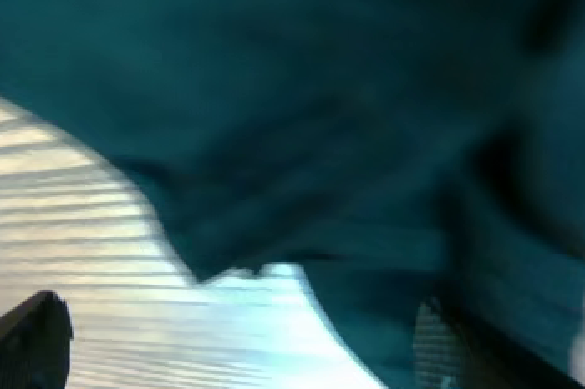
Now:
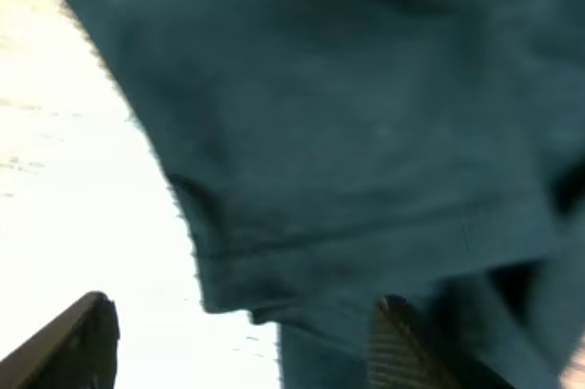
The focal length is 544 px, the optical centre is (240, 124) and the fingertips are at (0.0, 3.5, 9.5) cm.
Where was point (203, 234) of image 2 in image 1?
[164, 207]
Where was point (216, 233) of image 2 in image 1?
[174, 202]
